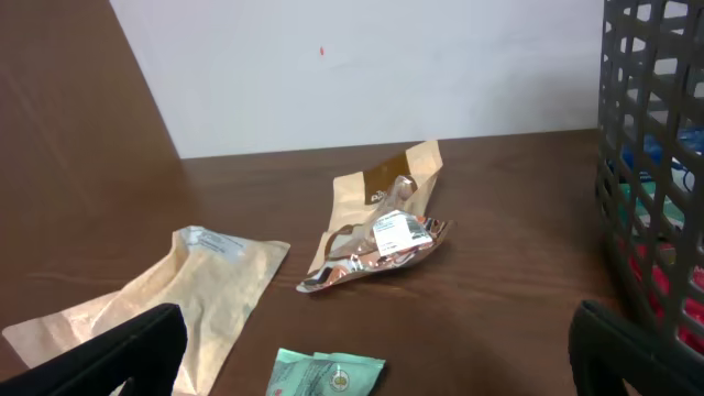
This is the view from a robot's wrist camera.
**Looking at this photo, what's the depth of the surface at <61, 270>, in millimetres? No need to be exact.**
467

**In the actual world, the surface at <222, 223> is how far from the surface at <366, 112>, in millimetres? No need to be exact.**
300

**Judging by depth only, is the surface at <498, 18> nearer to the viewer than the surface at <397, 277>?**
No

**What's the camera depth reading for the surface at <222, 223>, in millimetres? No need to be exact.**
498

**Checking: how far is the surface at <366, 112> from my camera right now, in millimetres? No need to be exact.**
617

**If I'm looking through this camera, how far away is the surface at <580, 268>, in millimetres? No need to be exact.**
320

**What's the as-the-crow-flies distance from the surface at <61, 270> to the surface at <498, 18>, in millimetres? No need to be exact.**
689

